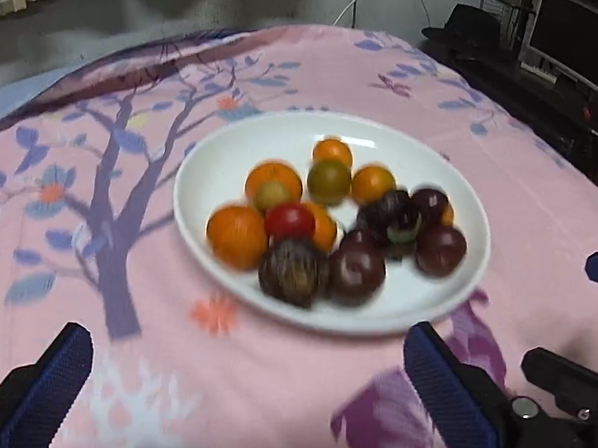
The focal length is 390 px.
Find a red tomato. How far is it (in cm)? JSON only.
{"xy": [289, 220], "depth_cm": 23.5}
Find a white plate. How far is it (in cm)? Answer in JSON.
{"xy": [228, 160], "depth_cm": 34.6}
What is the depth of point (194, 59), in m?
0.54
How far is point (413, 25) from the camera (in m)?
1.17
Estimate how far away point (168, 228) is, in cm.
30.4
